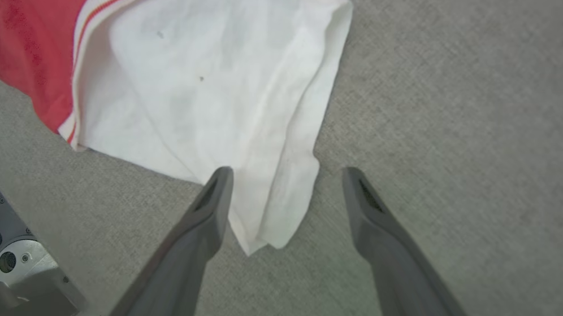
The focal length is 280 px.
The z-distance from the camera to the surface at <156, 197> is 0.14 meters.
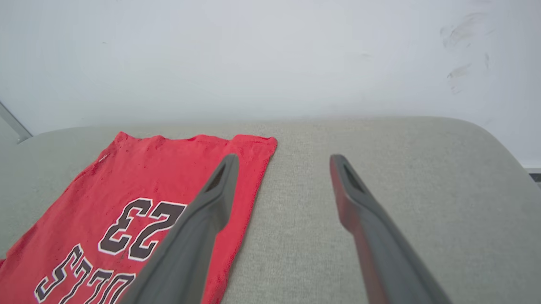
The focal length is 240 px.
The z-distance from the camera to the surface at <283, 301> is 0.23 meters.
